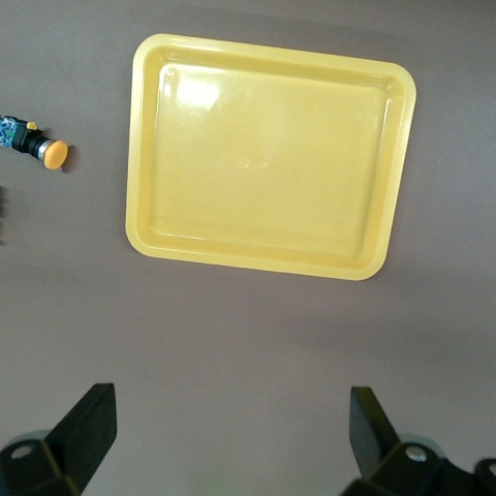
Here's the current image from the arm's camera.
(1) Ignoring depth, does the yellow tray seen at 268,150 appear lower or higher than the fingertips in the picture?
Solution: Higher.
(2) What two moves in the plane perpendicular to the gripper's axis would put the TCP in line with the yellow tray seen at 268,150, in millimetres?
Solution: Right by 21 mm; up by 145 mm.
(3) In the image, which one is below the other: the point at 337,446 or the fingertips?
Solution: The point at 337,446.
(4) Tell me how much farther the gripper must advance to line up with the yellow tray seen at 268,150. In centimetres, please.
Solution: 36.4 cm.
